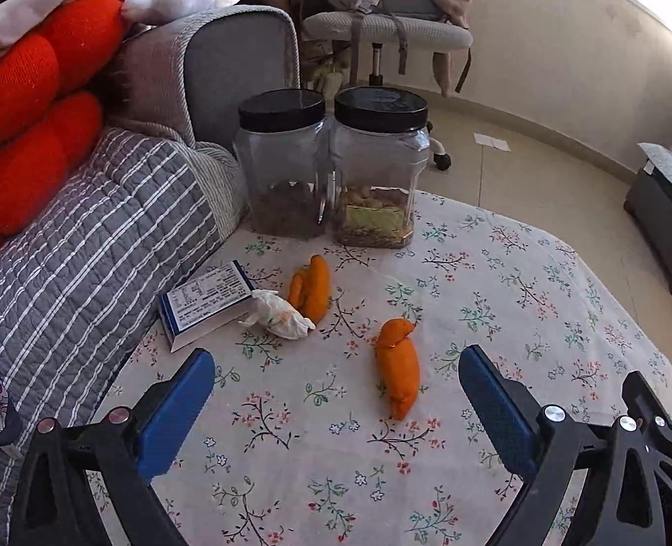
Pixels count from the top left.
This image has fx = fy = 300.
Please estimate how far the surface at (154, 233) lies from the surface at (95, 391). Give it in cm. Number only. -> 17.2
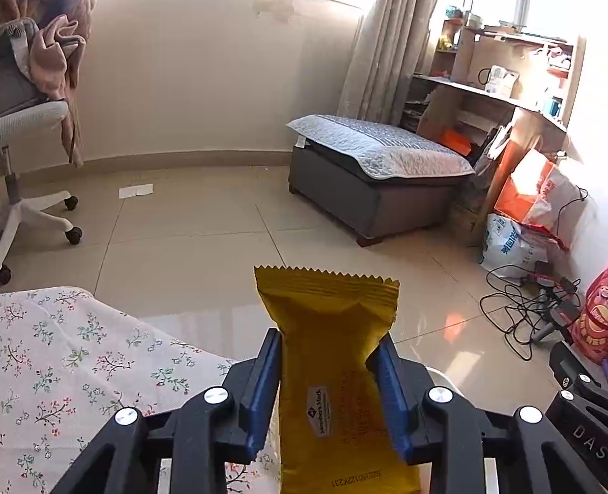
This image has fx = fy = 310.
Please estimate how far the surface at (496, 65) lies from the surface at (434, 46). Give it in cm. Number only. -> 53.2
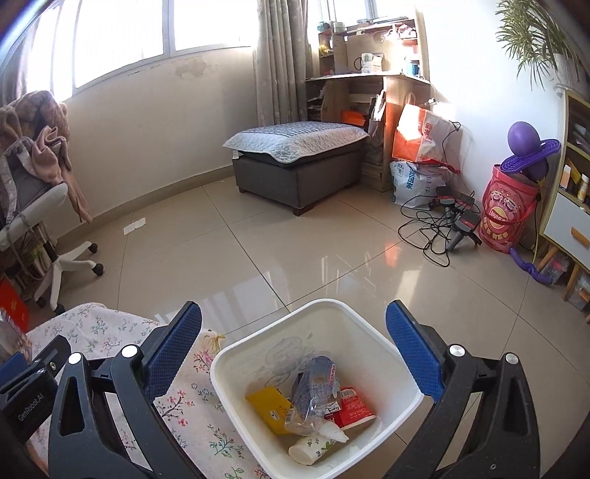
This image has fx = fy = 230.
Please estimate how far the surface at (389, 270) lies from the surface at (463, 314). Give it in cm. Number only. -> 30.9
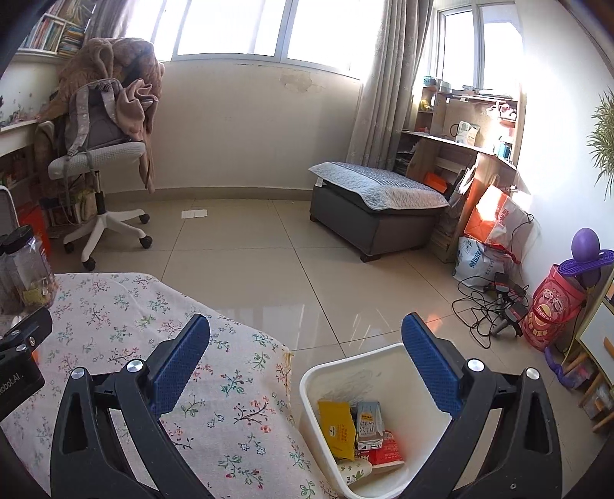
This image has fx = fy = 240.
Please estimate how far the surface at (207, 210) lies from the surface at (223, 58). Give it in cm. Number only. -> 110.1
